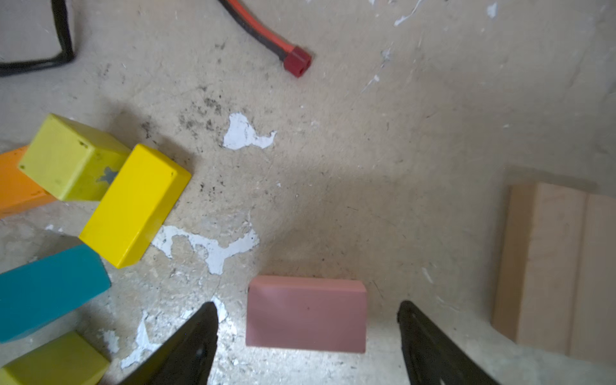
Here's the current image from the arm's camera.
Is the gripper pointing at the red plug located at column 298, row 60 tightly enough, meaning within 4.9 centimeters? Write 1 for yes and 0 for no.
0
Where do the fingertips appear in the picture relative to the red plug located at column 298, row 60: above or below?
Below.
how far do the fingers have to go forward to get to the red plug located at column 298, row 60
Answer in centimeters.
7.9 centimeters.
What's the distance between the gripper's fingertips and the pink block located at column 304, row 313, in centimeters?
1.3 centimeters.
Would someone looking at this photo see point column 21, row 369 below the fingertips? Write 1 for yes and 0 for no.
1.
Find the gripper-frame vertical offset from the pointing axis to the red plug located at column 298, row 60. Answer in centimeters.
9.4 centimeters up.
